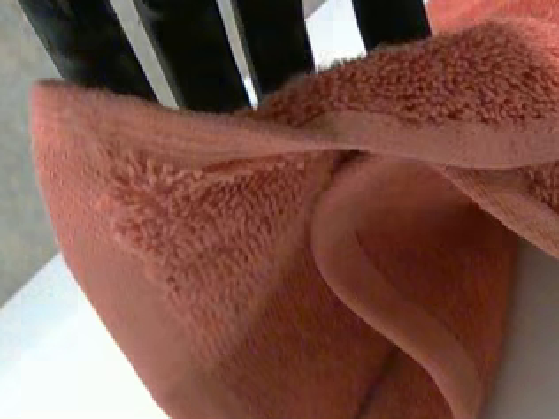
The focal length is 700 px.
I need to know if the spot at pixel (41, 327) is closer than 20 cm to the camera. Nope.
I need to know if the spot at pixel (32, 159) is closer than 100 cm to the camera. Yep.
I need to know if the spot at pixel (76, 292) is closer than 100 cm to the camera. Yep.
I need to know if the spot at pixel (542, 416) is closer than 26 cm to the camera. Yep.
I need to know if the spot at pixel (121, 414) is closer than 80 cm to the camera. Yep.
